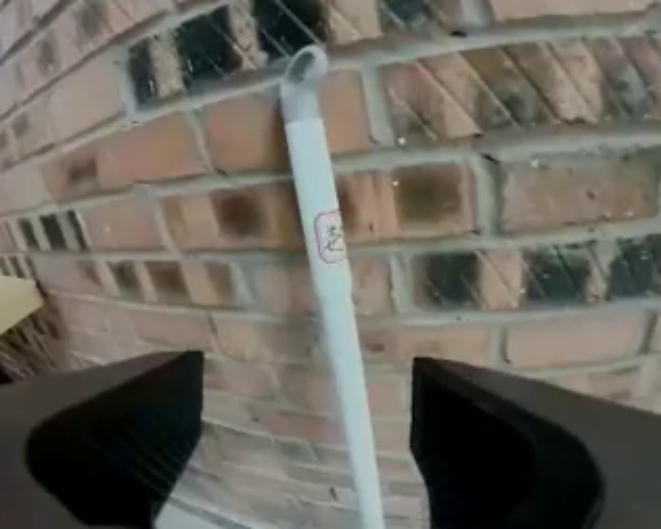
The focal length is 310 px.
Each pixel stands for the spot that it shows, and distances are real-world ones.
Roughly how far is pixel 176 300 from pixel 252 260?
0.350ft

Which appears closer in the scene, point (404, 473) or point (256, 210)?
point (256, 210)

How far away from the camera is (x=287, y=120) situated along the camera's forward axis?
15.8 cm

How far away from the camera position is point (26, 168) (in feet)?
0.867

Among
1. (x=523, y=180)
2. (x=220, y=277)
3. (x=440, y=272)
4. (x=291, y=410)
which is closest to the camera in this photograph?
(x=523, y=180)

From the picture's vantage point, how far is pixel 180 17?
0.506 ft

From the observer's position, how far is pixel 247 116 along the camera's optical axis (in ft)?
0.591

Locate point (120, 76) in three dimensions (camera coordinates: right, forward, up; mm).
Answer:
(-162, 184, 139)

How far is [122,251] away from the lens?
0.903ft

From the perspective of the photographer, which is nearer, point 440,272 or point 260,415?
point 440,272

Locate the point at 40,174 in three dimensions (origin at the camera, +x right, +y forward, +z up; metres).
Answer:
(-0.322, 0.261, 0.087)

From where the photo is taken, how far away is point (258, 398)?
0.327 m

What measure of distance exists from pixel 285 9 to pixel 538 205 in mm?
187

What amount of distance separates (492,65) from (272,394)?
328 millimetres

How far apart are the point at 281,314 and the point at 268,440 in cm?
21.3

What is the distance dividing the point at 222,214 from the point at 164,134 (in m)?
0.075

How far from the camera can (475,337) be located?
0.729 feet

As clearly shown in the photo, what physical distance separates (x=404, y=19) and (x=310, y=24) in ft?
0.173

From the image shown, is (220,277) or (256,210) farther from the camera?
(220,277)

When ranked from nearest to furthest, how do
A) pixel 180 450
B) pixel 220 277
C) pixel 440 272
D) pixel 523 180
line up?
pixel 180 450 → pixel 523 180 → pixel 440 272 → pixel 220 277

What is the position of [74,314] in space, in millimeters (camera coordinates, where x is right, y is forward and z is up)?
(-358, 374, -86)

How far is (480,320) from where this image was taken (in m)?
0.215

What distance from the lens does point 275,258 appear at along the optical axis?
0.229 meters
